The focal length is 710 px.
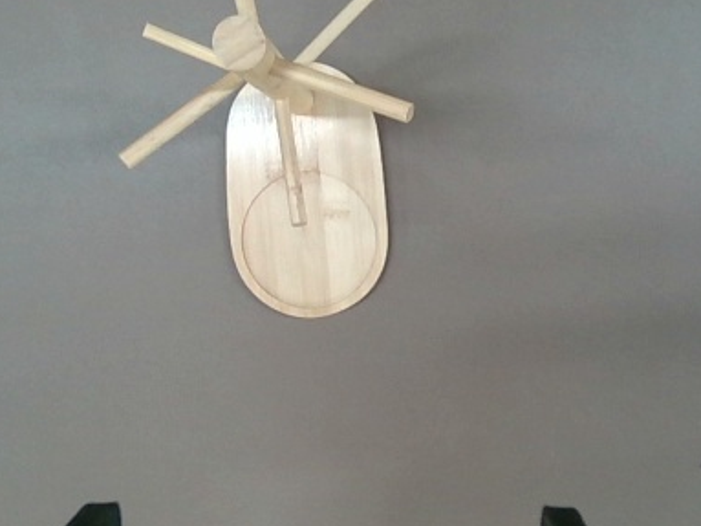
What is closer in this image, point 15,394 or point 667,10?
point 667,10

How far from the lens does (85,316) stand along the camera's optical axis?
65.6 cm

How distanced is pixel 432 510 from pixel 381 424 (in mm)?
100

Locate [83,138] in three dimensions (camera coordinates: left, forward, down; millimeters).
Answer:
(235, 634, -109)

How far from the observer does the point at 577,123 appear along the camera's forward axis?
0.62m

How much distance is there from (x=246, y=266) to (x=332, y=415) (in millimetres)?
160

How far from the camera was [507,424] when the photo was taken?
25.88 inches

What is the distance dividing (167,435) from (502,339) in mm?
326

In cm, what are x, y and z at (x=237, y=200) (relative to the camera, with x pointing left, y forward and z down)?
(9.9, 62.7, -5.4)

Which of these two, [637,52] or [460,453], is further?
[460,453]

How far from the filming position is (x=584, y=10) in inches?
23.91

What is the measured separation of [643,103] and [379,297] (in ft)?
0.95

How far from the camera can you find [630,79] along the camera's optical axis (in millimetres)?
613

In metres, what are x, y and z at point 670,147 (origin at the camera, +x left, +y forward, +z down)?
(-0.284, 0.620, -0.102)

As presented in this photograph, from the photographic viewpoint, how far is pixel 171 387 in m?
0.66

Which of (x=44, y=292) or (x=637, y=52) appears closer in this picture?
(x=637, y=52)

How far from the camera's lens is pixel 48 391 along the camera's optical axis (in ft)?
2.19

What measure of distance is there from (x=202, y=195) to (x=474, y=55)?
268mm

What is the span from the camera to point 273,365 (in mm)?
657

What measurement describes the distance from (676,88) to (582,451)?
1.117 ft

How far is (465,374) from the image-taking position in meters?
0.65
